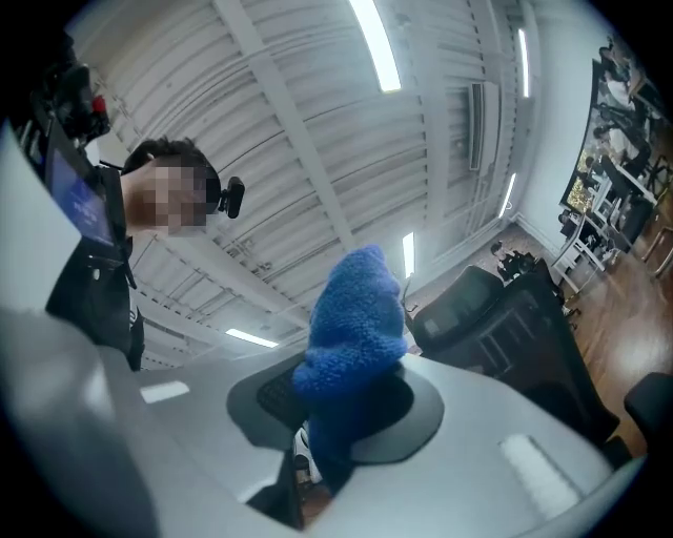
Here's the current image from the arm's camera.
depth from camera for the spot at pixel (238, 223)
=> 1667 mm
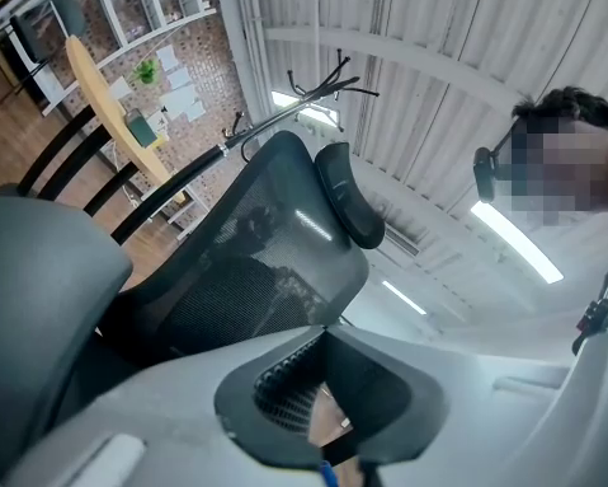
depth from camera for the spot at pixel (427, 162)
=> 1844 mm
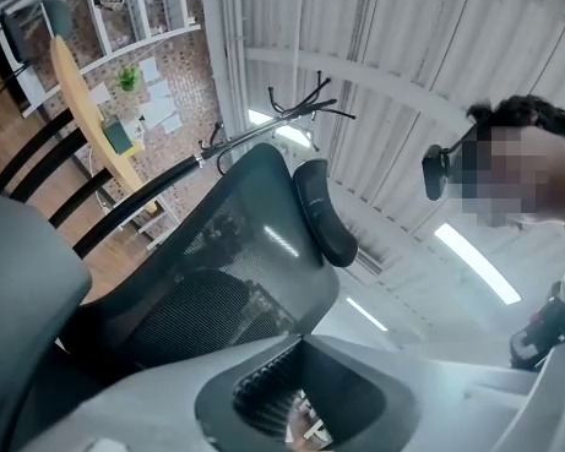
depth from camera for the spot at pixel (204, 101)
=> 2586 mm
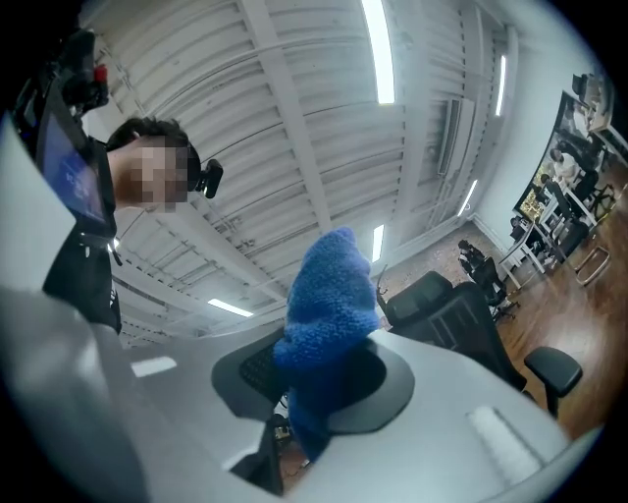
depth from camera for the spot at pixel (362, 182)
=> 2105 mm
